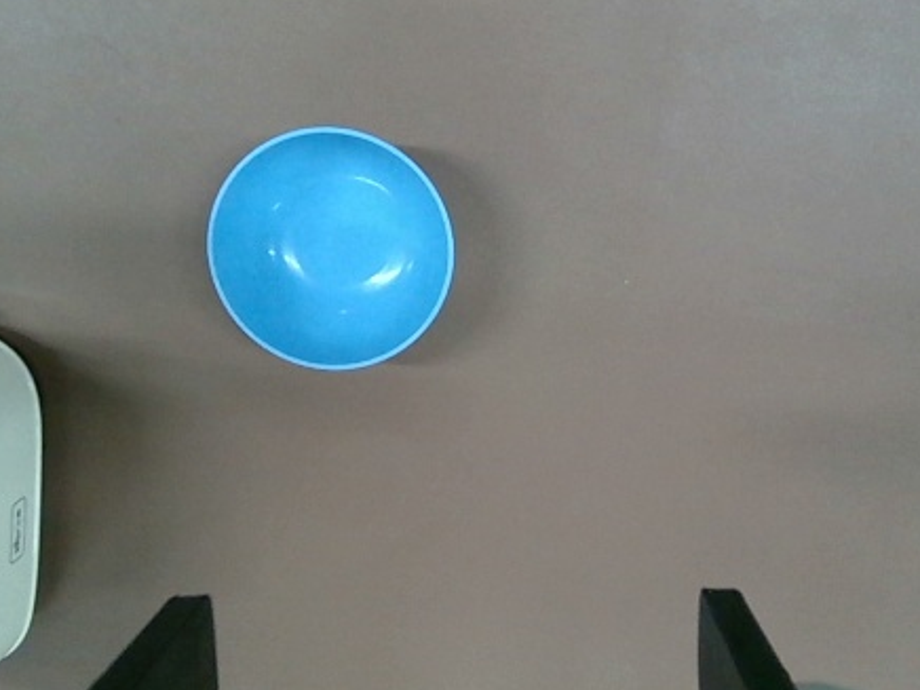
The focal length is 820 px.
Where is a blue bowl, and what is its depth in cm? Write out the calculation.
Location: (330, 241)
Edge pixels: (209, 247), (452, 247)
Span in pixels = 452 - 209 = 243 px
Physical span ≈ 13.4 cm
Distance from the camera = focal length · physical span / span in pixels = 820 · 13.4 / 243 = 45.2 cm
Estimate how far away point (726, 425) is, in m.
0.532
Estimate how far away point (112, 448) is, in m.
0.531
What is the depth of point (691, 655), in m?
0.566
